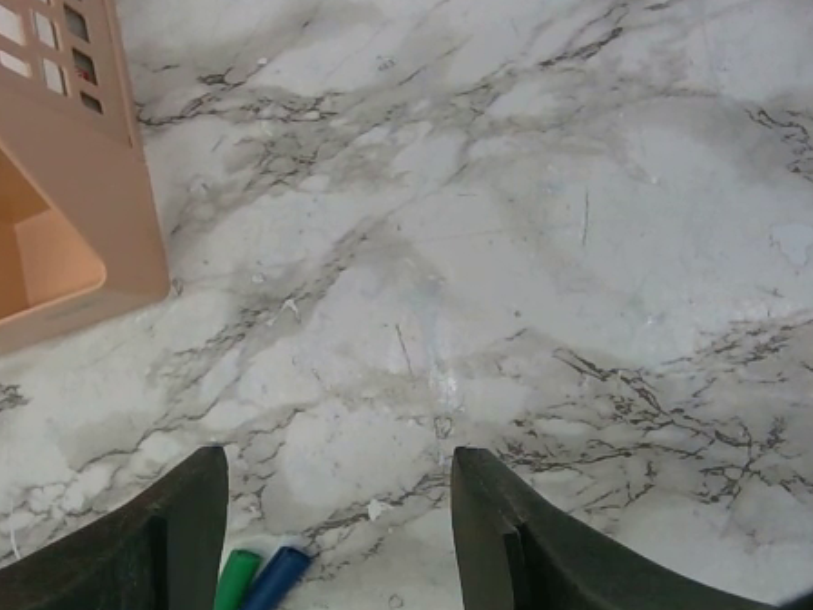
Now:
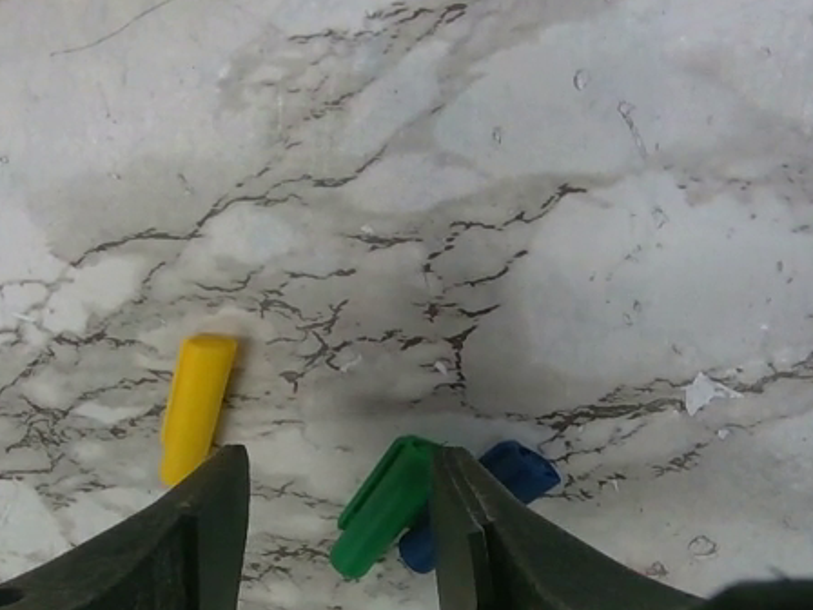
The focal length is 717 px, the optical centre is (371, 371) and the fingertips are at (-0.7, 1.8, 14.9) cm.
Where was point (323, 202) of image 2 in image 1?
[193, 427]
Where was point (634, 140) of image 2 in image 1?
[321, 384]
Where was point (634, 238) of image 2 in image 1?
[329, 431]
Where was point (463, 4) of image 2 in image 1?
[243, 333]
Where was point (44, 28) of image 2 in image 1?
[72, 358]
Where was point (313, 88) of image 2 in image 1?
[185, 375]
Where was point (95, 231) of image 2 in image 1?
[89, 452]
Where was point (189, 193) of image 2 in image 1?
[133, 429]
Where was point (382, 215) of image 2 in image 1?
[218, 431]
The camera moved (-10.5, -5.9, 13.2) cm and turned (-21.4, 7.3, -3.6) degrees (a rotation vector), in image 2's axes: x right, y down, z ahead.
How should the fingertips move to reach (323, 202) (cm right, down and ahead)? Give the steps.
Same point in image 1: (193, 427)
Lens distortion: small
Corrected for the turn = (193, 427) rotated by (21.4, -7.3, 3.6) degrees = (86, 133)
Parallax in x = 86 − 323 = -237 px
Pixels from centre = 86 − 371 = -285 px
Depth = (focal length × move right − pixels from centre × move ahead) ÷ parallax = (717 × (-10.5) − (-285) × 13.2) ÷ (-237) = (-7528.5 − (-3762)) ÷ (-237) = -3766.5 ÷ (-237) = 15.9 cm
Right of the camera = (x − centre x) × depth ÷ focal length = (323 − 371) × 15.9 ÷ 717 = -1.1 cm
Down from the camera = (y − centre y) × depth ÷ focal length = (202 − 371) × 15.9 ÷ 717 = -3.7 cm
From the fingertips = (right, down, depth) − fingertips = (-1.1, -3.7, 15.9) − (-0.7, 1.8, 14.9) = (-0.4, -5.5, 1.0) cm
If I closed now, would that point be between the fingertips? no
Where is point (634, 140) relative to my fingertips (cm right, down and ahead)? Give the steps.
Same point in image 1: (321, 384)
Lens distortion: small
Corrected for the turn = (321, 384) rotated by (21.4, -7.3, 3.6) degrees = (228, 96)
Parallax in x = 228 − 634 = -406 px
Pixels from centre = 228 − 371 = -143 px
Depth = (focal length × move right − pixels from centre × move ahead) ÷ parallax = (717 × (-10.5) − (-143) × 13.2) ÷ (-406) = (-7528.5 − (-1887.6)) ÷ (-406) = -5640.9 ÷ (-406) = 13.9 cm
Right of the camera = (x − centre x) × depth ÷ focal length = (634 − 371) × 13.9 ÷ 717 = 5.1 cm
Down from the camera = (y − centre y) × depth ÷ focal length = (140 − 371) × 13.9 ÷ 717 = -4.5 cm
From the fingertips = (right, down, depth) − fingertips = (5.1, -4.5, 13.9) − (-0.7, 1.8, 14.9) = (5.8, -6.3, -1.0) cm
If I closed now, would that point be between the fingertips? no
